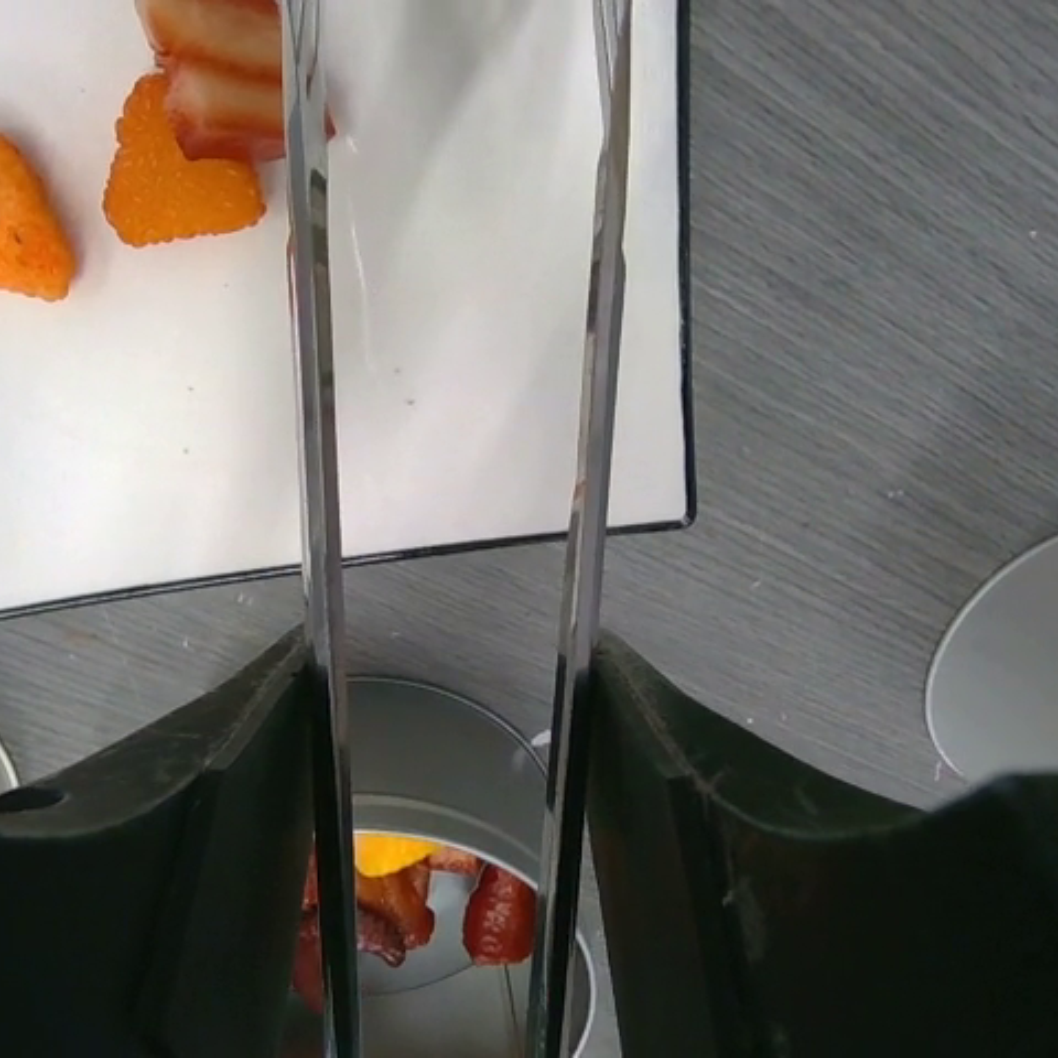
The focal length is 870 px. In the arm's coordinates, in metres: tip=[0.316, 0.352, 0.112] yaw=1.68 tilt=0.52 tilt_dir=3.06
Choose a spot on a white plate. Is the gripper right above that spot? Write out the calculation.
White plate: pixel (18, 452)
Spot straight below the gripper: (423, 498)
Gap right in the picture ≈ -0.098 m
Gap up in the picture ≈ 0.015 m
Picture right, in the arm's axes = (cos(yaw), sin(yaw)) = (cos(1.68), sin(1.68)) = (-0.109, 0.994)
Picture up, in the arm's axes = (-sin(yaw), cos(yaw)) = (-0.994, -0.109)
Move = gap right × picture right + gap up × picture up = -0.098 × (-0.109, 0.994) + 0.015 × (-0.994, -0.109) = (-0.004, -0.099) m
New position = tip + move = (0.316, 0.352) + (-0.004, -0.099) = (0.312, 0.253) m
Length of the move = √((-0.004)² + (-0.099)²) = 0.099 m
Lined up (within 0.02 m)? 0.099 ≥ 0.02, so no
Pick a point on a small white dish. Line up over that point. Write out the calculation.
Small white dish: pixel (1056, 671)
Spot straight below the gripper: (423, 498)
Gap right in the picture ≈ 0.199 m
Gap up in the picture ≈ -0.066 m
Picture right, in the arm's axes = (cos(yaw), sin(yaw)) = (cos(1.68), sin(1.68)) = (-0.109, 0.994)
Picture up, in the arm's axes = (-sin(yaw), cos(yaw)) = (-0.994, -0.109)
Move = gap right × picture right + gap up × picture up = 0.199 × (-0.109, 0.994) + (-0.066) × (-0.994, -0.109) = (0.044, 0.205) m
New position = tip + move = (0.316, 0.352) + (0.044, 0.205) = (0.360, 0.557) m
Length of the move = √(0.044² + 0.205²) = 0.210 m
Lined up before the move (within 0.02 m)? 0.210 ≥ 0.02, so no
